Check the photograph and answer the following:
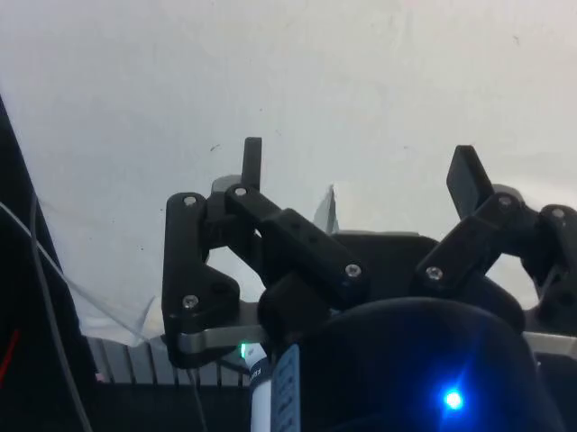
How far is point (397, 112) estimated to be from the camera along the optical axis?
0.610m

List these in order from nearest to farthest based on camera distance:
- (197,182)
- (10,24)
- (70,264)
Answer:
(10,24), (197,182), (70,264)

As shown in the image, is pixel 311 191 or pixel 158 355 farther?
pixel 158 355

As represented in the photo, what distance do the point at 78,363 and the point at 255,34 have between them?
711 millimetres

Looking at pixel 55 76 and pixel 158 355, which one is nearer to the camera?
pixel 55 76

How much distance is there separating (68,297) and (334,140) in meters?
0.496

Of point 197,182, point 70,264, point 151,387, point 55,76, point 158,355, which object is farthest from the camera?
point 151,387

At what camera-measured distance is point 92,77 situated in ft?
1.896

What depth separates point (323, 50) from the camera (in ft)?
1.826

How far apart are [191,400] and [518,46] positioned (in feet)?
2.695

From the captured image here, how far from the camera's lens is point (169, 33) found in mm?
543

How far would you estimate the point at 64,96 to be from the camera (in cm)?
59.4

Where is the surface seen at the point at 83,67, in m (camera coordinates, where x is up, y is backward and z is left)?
(0.163, -0.570, 0.213)

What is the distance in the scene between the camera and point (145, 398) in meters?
1.036

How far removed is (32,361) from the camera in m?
1.043

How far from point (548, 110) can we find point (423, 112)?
137mm

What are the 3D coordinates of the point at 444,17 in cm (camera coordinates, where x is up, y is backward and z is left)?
(20.1, -53.3, -14.9)

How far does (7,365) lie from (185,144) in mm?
684

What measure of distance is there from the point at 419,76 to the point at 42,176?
1.508 ft

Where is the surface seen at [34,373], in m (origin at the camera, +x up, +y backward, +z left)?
(-0.282, -1.056, 0.488)

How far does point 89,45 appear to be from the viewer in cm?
55.2

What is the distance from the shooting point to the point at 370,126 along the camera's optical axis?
623 mm
